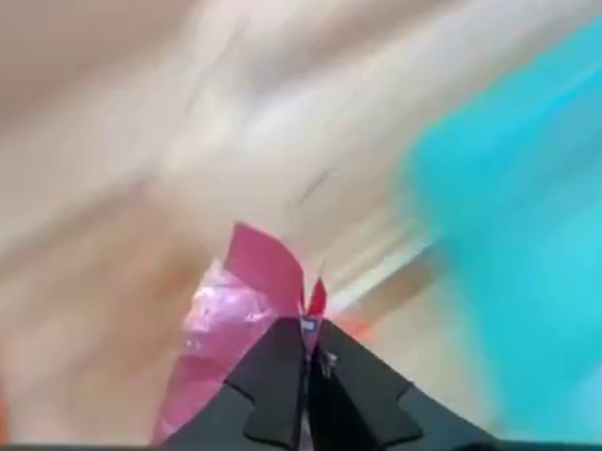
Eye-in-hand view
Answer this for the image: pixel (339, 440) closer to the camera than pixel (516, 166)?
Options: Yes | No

Yes

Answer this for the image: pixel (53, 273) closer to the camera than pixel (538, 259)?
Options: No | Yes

Yes

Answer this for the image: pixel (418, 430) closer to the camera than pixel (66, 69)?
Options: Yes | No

Yes

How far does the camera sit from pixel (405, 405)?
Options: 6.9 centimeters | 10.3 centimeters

6.9 centimeters

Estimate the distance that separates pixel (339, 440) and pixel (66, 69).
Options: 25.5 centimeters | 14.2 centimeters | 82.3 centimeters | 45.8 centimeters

14.2 centimeters

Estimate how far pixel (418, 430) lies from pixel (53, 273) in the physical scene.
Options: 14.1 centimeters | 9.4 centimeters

14.1 centimeters

